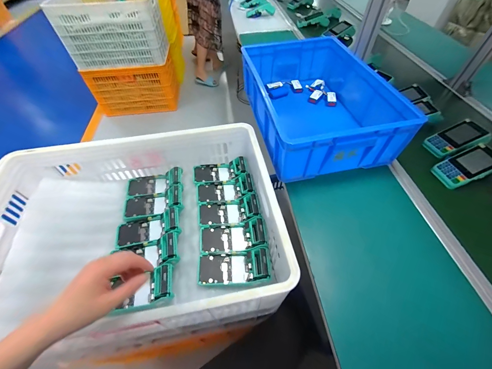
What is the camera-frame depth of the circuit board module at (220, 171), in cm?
71.6
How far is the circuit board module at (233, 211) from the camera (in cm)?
62.8
